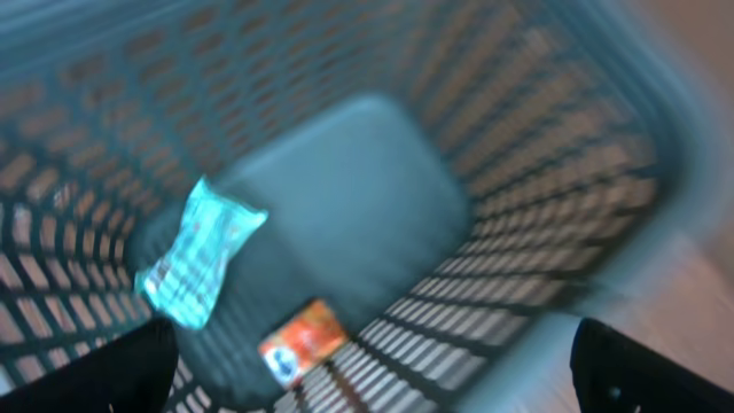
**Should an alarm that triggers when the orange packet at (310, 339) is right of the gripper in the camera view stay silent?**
yes

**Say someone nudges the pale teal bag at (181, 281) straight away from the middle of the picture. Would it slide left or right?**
left

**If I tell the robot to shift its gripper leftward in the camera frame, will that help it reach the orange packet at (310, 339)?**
yes

